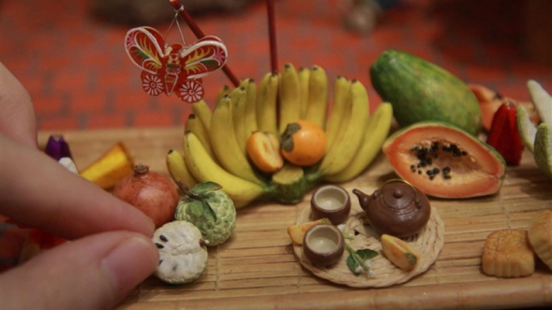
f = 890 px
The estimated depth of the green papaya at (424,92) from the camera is 24cm.
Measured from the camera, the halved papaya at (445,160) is 23cm away.
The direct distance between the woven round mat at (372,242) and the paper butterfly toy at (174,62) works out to 6cm.
